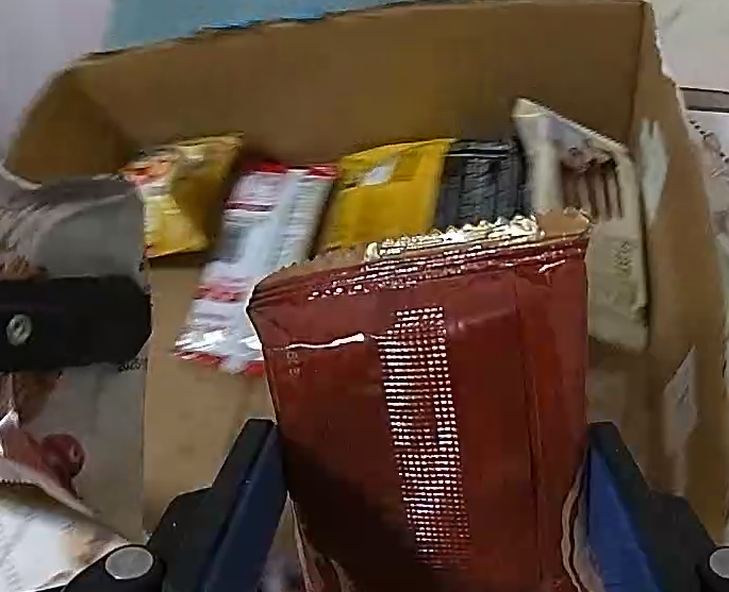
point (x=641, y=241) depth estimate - 294 millimeters
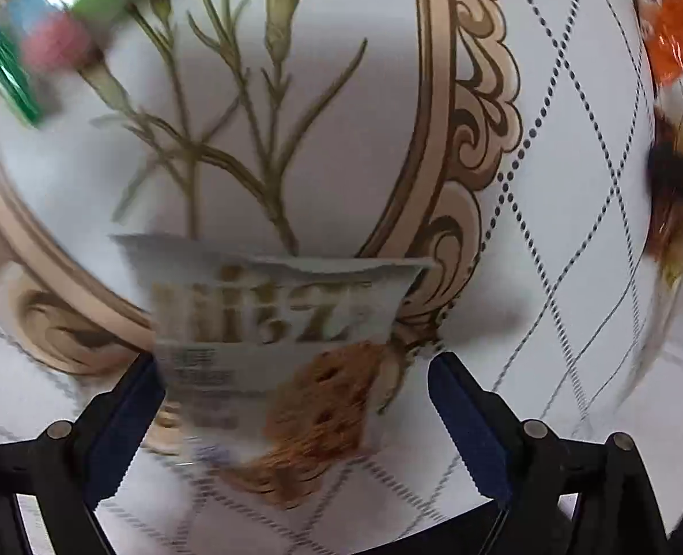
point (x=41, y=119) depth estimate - 53 millimeters
